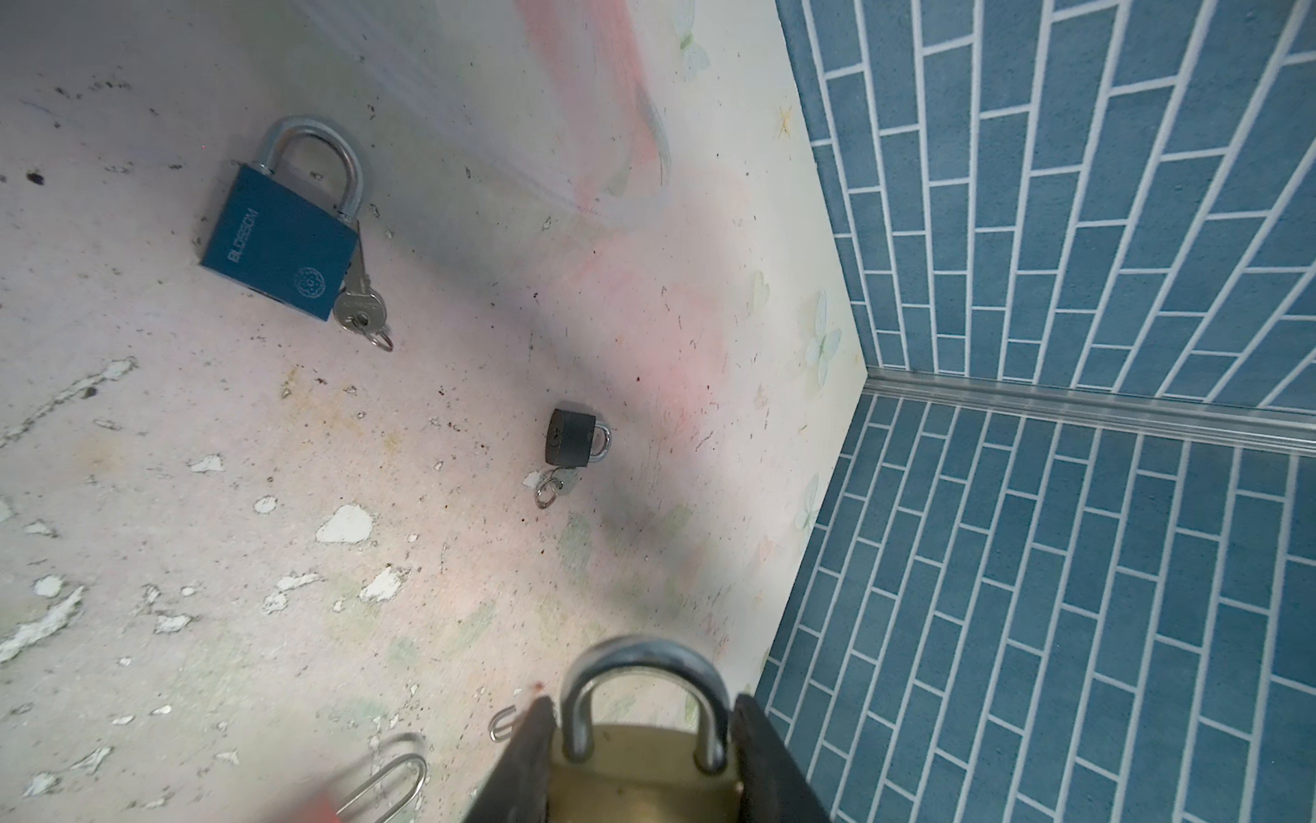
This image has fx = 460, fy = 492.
Would it be a mistake to describe the steel shackle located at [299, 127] as being to the left of the black padlock located at [569, 447] in this photo?
no

To swap the steel shackle and the black padlock located at [569, 447], which way should someone at the camera slide the black padlock located at [569, 447], right or left?
left

Using a heat-style depth colormap where near is light and far is dark, would the black padlock located at [569, 447] or the steel shackle be the darker patch? Answer the black padlock located at [569, 447] or the steel shackle.
the black padlock

If a cord tied at the lens exactly reached the black padlock located at [569, 447], would it be too short for the steel shackle?
no

Would the right arm have the shorter reach to the blue padlock located at [285, 247], if arms stood at the photo's left and right edges?
no

